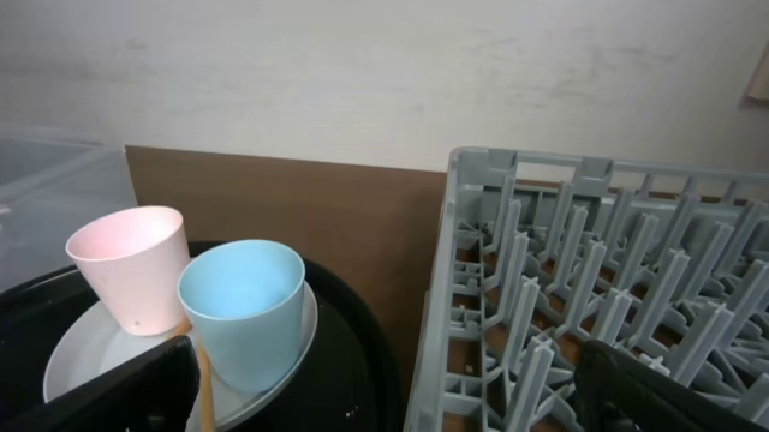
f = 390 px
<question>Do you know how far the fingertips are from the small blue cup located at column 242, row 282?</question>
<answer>~0.208m</answer>
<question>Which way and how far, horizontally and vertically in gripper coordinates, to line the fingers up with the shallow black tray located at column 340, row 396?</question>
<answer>left 0.029m, down 0.154m</answer>
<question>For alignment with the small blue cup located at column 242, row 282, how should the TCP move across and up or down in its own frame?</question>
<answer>left 0.100m, down 0.088m</answer>
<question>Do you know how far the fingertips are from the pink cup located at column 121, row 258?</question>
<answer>~0.237m</answer>
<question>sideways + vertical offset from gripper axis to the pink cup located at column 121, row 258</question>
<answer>left 0.173m, down 0.062m</answer>
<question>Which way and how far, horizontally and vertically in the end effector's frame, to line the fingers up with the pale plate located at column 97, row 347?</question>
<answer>left 0.216m, down 0.143m</answer>
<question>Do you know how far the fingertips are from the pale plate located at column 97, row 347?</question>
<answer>~0.300m</answer>
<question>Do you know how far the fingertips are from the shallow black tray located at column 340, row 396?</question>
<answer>~0.198m</answer>
